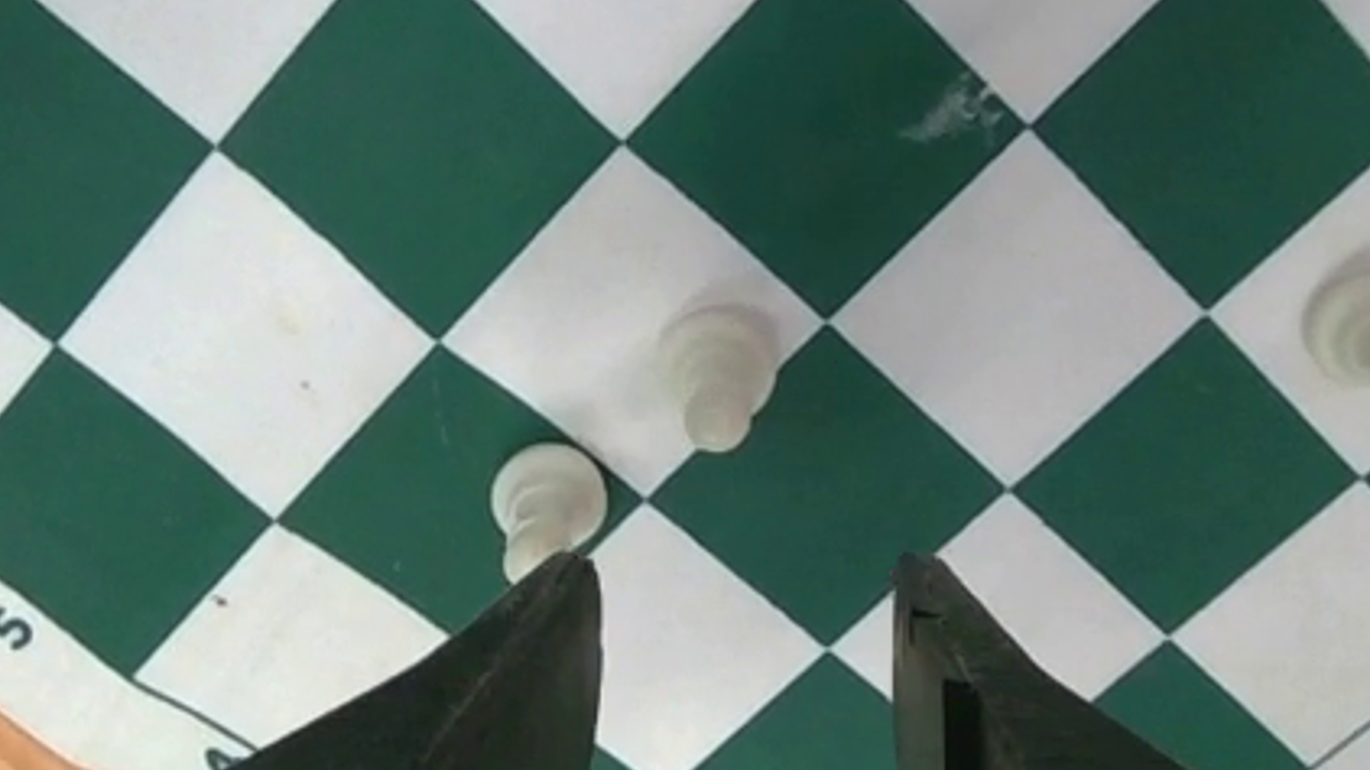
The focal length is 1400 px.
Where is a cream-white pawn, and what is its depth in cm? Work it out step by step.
Pixel: (722, 349)
Opposite edges: (719, 307), (719, 449)
Size in pixels = 449 - 307 = 142 px
Actual size ≈ 1.9 cm
Distance from the camera = focal length × actual size / size in pixels = 1400 × 1.9 / 142 = 18.7 cm
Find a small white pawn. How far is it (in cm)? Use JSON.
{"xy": [1361, 329], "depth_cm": 18.6}
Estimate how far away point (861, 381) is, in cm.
19.4
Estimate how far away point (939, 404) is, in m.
0.196
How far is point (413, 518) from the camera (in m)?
0.199
